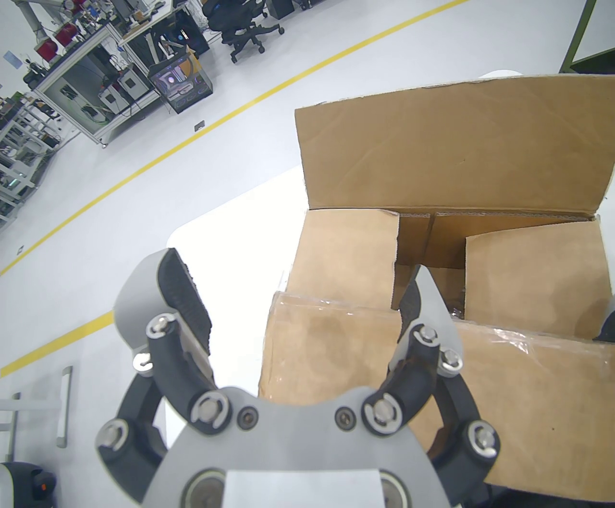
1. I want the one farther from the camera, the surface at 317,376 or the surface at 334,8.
The surface at 334,8, by depth.
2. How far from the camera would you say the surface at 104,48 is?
Maybe 2.36 m.
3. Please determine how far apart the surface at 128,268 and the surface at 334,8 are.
I'd say 3.18 m.
